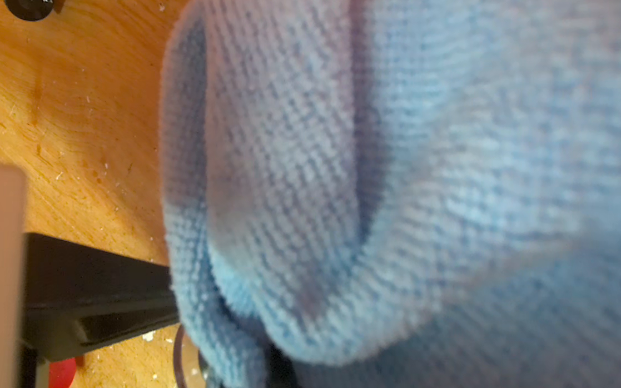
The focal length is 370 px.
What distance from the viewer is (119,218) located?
0.188m

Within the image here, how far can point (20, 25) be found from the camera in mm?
243

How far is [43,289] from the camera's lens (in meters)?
0.087

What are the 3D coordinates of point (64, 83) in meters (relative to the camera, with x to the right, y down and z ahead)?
(-0.157, -0.066, 0.213)

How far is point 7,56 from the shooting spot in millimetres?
254

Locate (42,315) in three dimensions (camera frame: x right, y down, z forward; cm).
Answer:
(-6.6, 2.8, 8.7)

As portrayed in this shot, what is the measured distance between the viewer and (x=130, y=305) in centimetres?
10.4

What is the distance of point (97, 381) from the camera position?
7.85 inches

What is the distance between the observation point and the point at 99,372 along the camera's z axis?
0.651 ft

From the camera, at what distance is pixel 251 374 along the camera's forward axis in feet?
0.267

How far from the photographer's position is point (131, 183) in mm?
183

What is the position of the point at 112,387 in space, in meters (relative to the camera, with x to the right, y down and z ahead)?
(-0.104, 0.093, 0.193)
